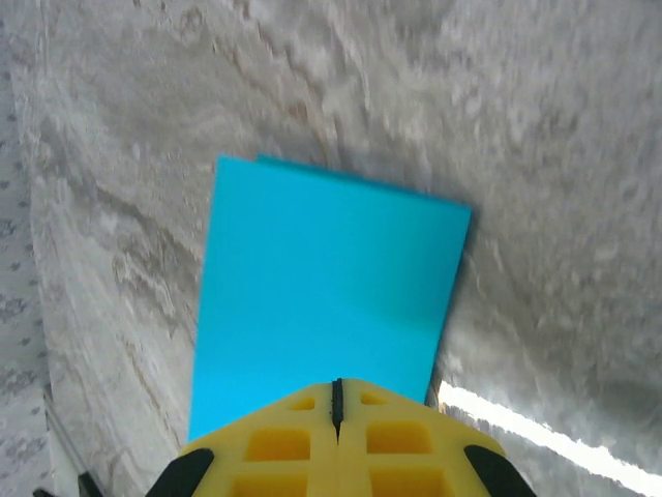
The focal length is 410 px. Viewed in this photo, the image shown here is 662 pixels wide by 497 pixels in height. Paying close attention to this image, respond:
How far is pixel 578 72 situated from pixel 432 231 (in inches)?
1.85

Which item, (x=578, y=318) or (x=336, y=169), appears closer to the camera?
(x=578, y=318)

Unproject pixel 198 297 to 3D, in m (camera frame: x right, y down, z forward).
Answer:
(-0.072, 0.026, 0.218)

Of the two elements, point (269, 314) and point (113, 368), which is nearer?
point (269, 314)

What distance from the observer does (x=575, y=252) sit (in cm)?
8.9

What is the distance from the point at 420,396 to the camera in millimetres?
119

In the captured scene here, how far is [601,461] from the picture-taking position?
0.091 meters

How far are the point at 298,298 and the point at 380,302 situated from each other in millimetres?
29

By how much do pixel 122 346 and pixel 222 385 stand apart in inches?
8.13

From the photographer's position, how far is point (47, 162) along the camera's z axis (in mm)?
409

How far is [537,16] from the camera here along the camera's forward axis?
0.289 feet

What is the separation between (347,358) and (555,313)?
6.1 centimetres

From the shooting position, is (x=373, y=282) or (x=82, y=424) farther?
(x=82, y=424)

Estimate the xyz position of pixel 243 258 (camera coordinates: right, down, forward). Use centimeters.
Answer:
(-3.2, 0.3, 14.6)

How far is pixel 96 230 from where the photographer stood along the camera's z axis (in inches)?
12.82

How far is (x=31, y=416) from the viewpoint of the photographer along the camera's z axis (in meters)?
0.620

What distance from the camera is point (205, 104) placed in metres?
0.186

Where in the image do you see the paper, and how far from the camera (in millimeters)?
(326, 280), 125 millimeters
